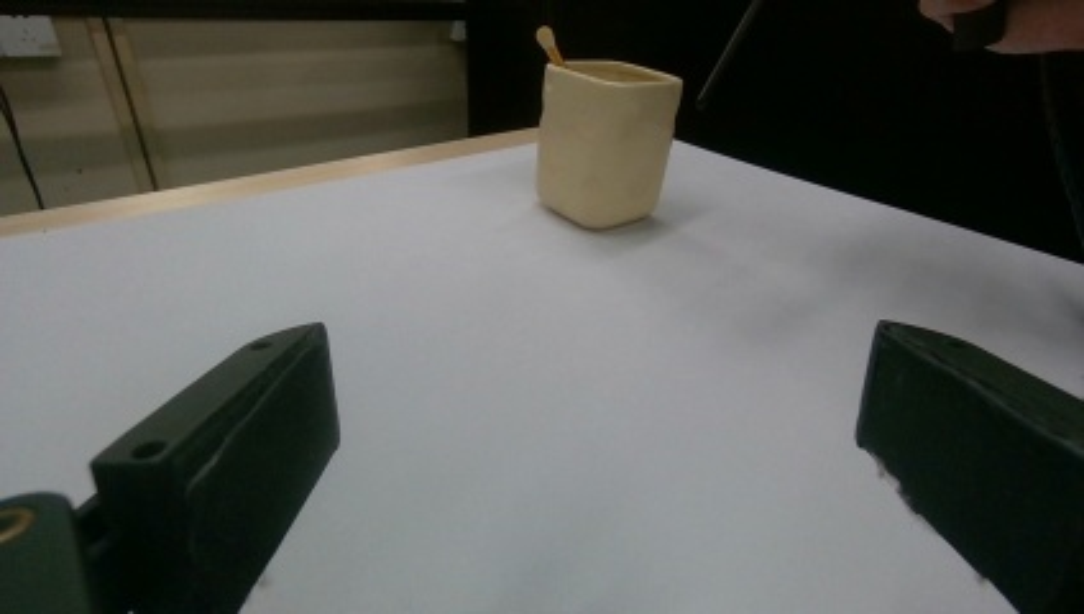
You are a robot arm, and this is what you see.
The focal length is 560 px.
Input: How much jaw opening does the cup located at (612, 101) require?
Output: 99 millimetres.
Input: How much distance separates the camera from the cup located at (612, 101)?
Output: 372 millimetres.
